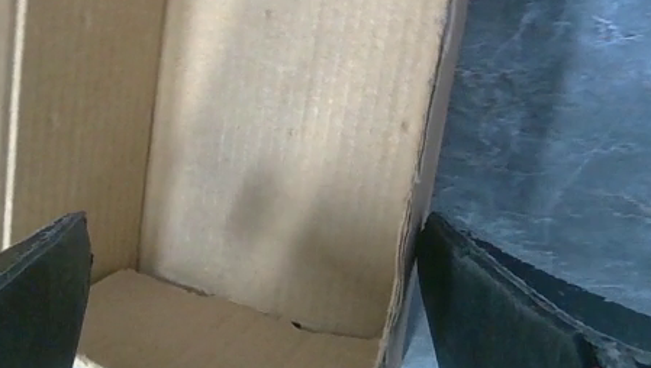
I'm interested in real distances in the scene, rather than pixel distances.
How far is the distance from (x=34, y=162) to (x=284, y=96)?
6.9cm

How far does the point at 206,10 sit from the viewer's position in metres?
0.179

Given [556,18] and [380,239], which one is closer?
[556,18]

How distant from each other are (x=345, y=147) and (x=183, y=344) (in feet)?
0.225

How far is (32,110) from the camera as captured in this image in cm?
15.1

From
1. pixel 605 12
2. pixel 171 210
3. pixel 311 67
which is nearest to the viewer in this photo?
pixel 605 12

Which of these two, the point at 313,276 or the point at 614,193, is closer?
the point at 614,193

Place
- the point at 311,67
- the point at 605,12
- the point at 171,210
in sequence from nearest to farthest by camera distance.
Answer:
the point at 605,12 < the point at 311,67 < the point at 171,210

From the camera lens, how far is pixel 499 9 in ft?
0.508

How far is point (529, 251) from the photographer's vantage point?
16.1 cm

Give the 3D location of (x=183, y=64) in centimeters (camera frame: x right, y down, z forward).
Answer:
(-4.3, -3.6, 18.4)

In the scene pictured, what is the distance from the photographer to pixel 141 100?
0.600 ft

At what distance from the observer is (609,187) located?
0.153m

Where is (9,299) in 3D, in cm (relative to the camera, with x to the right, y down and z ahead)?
(-5.1, 1.8, 9.6)

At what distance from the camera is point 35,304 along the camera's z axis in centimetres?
10.7

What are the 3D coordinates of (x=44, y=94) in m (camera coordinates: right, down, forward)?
(-0.072, -0.023, 0.153)

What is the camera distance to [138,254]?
19.7cm

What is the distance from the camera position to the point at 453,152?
0.537 feet

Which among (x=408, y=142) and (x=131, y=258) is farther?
(x=131, y=258)

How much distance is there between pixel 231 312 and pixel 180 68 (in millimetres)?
74

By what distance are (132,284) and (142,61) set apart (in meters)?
0.068

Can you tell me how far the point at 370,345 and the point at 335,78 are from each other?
0.239ft

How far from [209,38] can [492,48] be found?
7.8 centimetres
